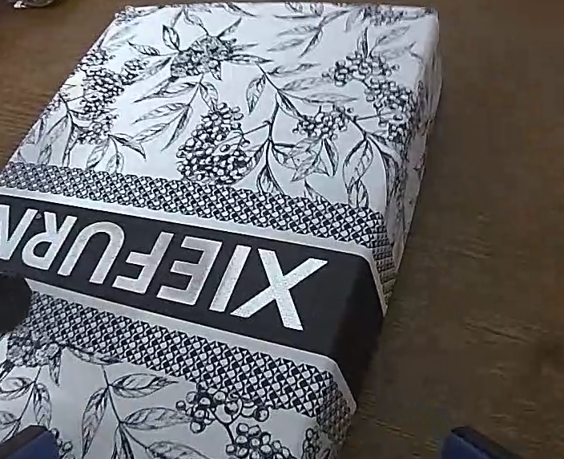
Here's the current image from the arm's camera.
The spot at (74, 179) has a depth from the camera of 8.4 inches.
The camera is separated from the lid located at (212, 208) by 7.4 inches.
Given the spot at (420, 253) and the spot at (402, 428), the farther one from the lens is the spot at (420, 253).
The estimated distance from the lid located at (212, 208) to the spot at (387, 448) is 3.6 inches.
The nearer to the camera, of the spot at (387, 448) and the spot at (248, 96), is the spot at (387, 448).
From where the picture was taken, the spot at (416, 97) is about 8.0 inches away.
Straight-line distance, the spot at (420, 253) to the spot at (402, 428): 2.5 inches.
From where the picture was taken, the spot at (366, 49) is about 8.6 inches away.
